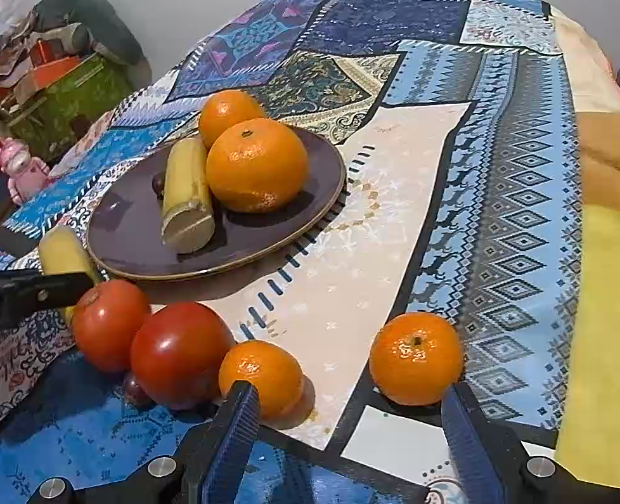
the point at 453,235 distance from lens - 19.6cm
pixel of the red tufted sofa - Not in view
